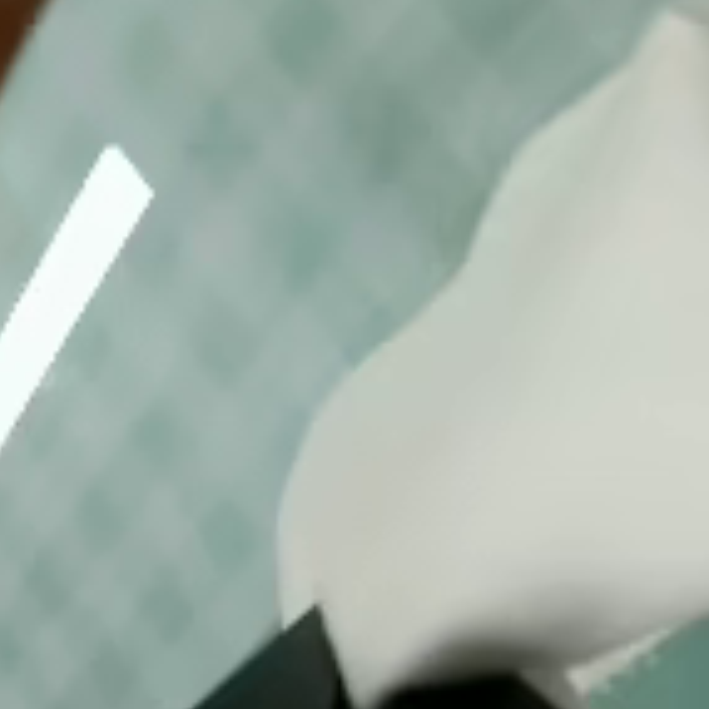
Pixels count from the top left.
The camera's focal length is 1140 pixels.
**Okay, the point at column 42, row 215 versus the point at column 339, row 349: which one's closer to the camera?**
Looks like the point at column 339, row 349.

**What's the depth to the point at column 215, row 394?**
Looks like 26.2 inches.

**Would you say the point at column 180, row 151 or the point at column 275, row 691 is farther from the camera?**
The point at column 180, row 151 is further away.

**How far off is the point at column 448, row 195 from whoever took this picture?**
Estimated at 22.2 inches.

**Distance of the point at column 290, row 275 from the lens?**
Depth: 24.6 inches.

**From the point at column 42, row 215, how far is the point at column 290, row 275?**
My estimate is 7.7 inches.

